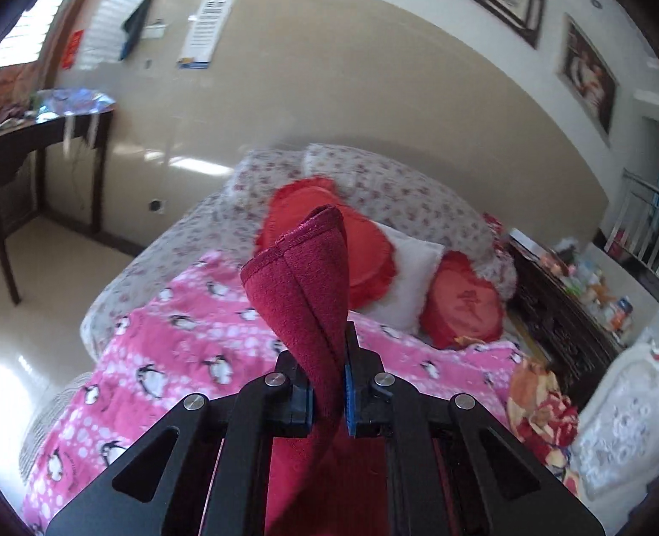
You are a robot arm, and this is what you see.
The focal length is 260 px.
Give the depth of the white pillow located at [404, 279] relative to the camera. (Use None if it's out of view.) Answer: I'd estimate 827 millimeters.
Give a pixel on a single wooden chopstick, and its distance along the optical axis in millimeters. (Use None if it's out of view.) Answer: None
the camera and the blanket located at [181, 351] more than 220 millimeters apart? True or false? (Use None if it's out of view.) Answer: True
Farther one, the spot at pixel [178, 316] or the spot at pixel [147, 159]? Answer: The farther one is the spot at pixel [147, 159].
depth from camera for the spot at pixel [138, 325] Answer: It's 325 millimeters away.
